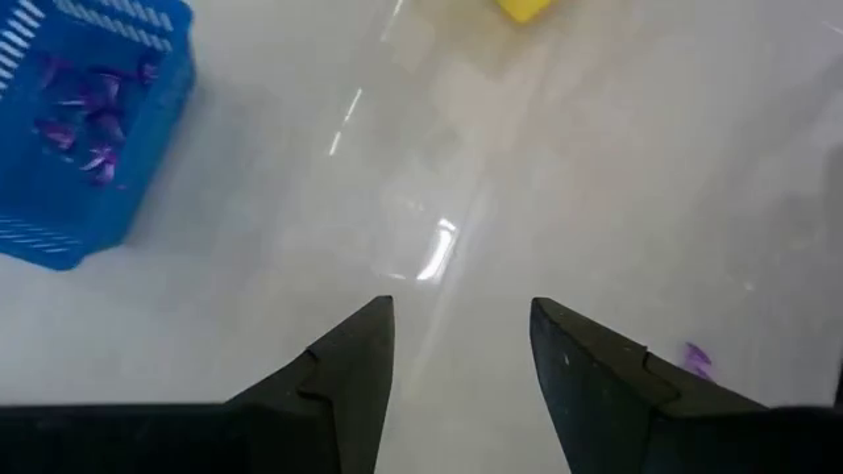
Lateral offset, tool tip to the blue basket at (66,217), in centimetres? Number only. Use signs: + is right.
-22.7
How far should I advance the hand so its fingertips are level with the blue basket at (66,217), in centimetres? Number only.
14.6
